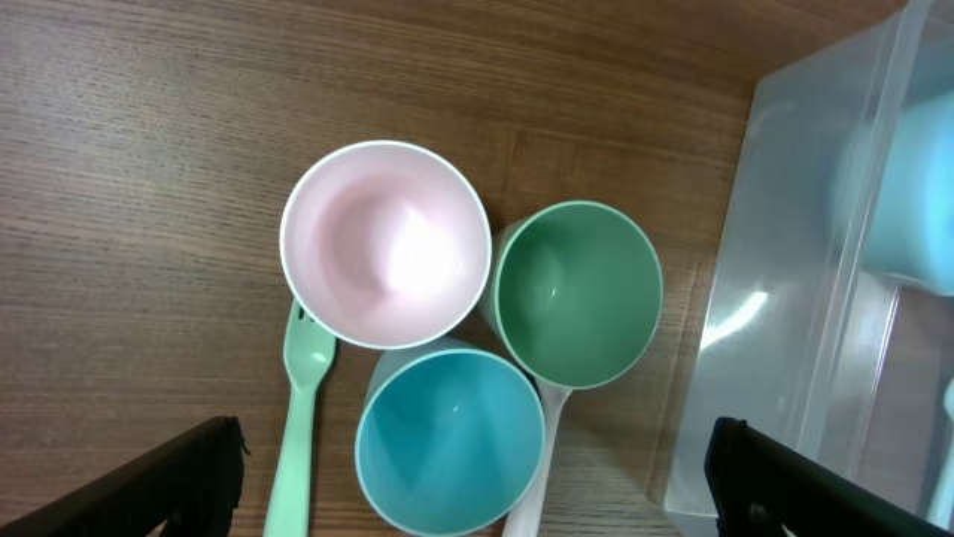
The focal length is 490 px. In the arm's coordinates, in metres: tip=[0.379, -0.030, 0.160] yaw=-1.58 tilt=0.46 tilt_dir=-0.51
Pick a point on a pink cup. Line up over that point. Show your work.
Pink cup: pixel (385, 230)
Where the gripper would land: (420, 345)
Error right in the picture ~ -0.009 m
Error up in the picture ~ 0.044 m
Picture right, in the arm's axes = (cos(yaw), sin(yaw)) = (cos(-1.58), sin(-1.58)) = (-0.009, -1.000)
Picture up, in the arm's axes = (-sin(yaw), cos(yaw)) = (1.000, -0.009)
Move = error right * picture right + error up * picture up = -0.009 * (-0.009, -1.000) + 0.044 * (1.000, -0.009) = (0.044, 0.009) m
Target = tip + move = (0.379, -0.030) + (0.044, 0.009) = (0.423, -0.021) m
Length of the move = sqrt(0.044**2 + 0.009**2) = 0.045 m
Lined up before moving (within 0.02 m)? 0.045 >= 0.02, so no
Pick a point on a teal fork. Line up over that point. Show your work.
Teal fork: pixel (309, 340)
Where the gripper would land: (420, 345)
Error right in the picture ~ -0.048 m
Error up in the picture ~ -0.012 m
Picture right, in the arm's axes = (cos(yaw), sin(yaw)) = (cos(-1.58), sin(-1.58)) = (-0.009, -1.000)
Picture up, in the arm's axes = (-sin(yaw), cos(yaw)) = (1.000, -0.009)
Move = error right * picture right + error up * picture up = -0.048 * (-0.009, -1.000) + (-0.012) * (1.000, -0.009) = (-0.012, 0.048) m
Target = tip + move = (0.379, -0.030) + (-0.012, 0.048) = (0.367, 0.018) m
Length of the move = sqrt((-0.012)**2 + 0.048**2) = 0.049 m
Lined up before moving (within 0.02 m)? 0.049 >= 0.02, so no
